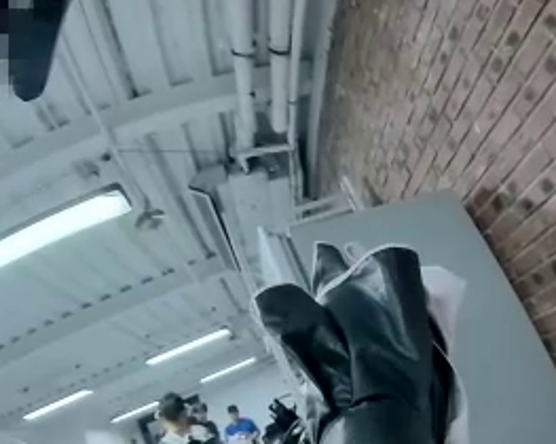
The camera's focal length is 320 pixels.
Depth comparison between the spot at pixel (392, 17) and the folded umbrella seen at (379, 345): which is farther? Reply in plain English.
Answer:
The spot at pixel (392, 17).
Am I right that the spot at pixel (309, 356) is closer to the camera than the spot at pixel (508, 345), or not?
Answer:
yes
What depth does the camera see the spot at pixel (125, 136) at? Reply in plain English.
Answer:
About 173.7 centimetres.
Quick one: the spot at pixel (104, 123) nearer the lens than the spot at pixel (417, 111)?
Answer:
no
